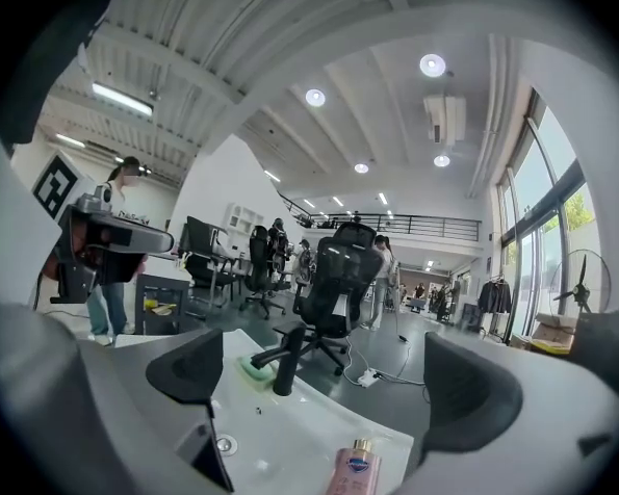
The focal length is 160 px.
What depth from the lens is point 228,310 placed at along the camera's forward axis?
1.864m

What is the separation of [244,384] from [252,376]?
1.23 inches

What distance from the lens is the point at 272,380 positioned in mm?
322

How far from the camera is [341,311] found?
1079mm

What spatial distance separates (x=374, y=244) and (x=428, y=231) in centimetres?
569.4

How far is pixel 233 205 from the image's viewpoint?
12.586 feet

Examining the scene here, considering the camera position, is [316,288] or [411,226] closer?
[316,288]

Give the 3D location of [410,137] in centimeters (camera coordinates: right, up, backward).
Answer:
(354.6, 400.8, -440.8)

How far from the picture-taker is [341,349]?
1.433m

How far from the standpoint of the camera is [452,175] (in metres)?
4.744

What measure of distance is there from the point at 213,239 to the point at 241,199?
6.458 feet

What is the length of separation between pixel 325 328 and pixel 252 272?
1381mm

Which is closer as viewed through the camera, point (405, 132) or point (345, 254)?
point (345, 254)

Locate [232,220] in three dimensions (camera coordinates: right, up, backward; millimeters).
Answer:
(-2036, 715, -3934)

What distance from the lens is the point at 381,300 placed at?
2.524 m

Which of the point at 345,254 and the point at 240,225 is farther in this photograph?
the point at 240,225

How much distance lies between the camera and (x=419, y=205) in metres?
5.575
